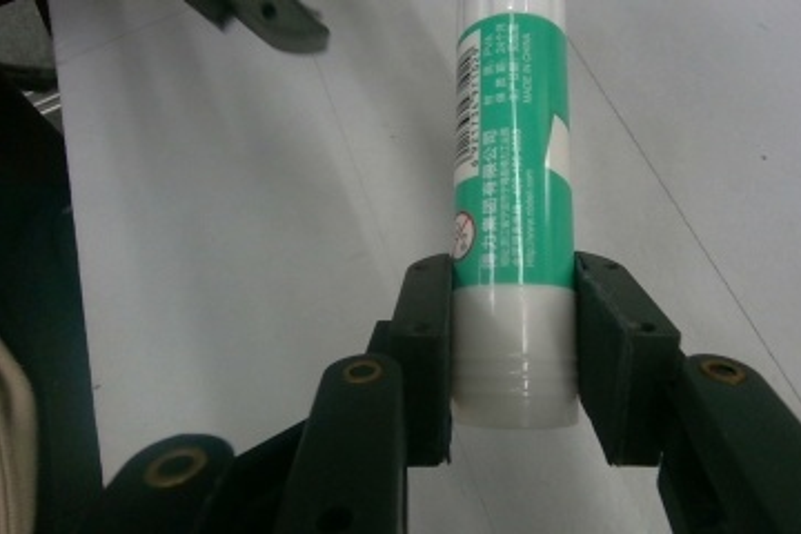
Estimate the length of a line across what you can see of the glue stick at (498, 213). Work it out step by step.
Actual span ~ 1.9 cm
Endpoints: (457, 213), (570, 213)
Apparent span = 570 - 457 = 113 px
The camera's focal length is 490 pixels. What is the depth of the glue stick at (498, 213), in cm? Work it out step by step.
Depth = focal length * actual span / apparent span = 490 * 1.9 / 113 = 8.2 cm
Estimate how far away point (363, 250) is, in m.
0.163
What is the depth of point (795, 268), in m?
0.144
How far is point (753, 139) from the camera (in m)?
0.159
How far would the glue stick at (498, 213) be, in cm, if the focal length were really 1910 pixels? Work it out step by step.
Depth = focal length * actual span / apparent span = 1910 * 1.9 / 113 = 32.1 cm
